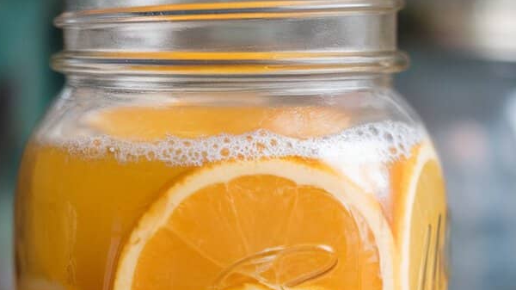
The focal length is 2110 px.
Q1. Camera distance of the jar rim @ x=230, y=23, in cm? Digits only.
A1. 40.2

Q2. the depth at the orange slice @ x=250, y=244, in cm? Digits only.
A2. 39.1

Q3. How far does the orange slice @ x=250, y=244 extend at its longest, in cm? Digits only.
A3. 5.1

